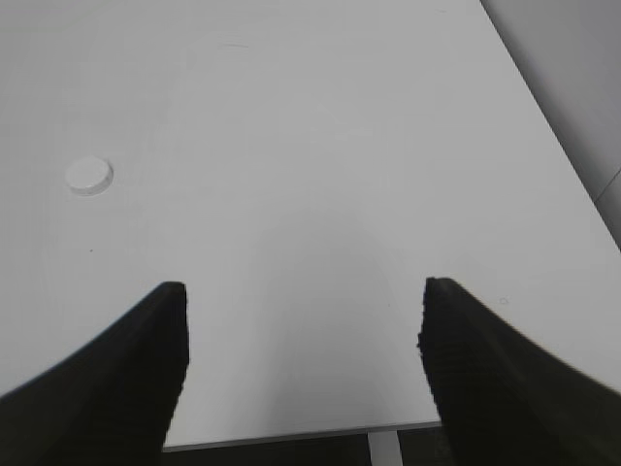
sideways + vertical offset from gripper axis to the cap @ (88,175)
The gripper should go 19.9 cm left and 7.8 cm down.
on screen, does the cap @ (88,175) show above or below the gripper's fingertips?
In the frame, the cap @ (88,175) is above the gripper's fingertips.
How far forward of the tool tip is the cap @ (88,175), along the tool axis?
Looks like 33.0 cm.
